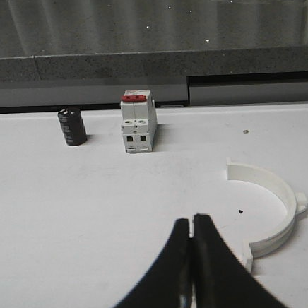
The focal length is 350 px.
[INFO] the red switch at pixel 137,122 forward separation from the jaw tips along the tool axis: 33.4 centimeters
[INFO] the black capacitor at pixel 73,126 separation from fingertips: 39.8 centimeters
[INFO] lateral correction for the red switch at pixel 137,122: left 7.3 centimeters
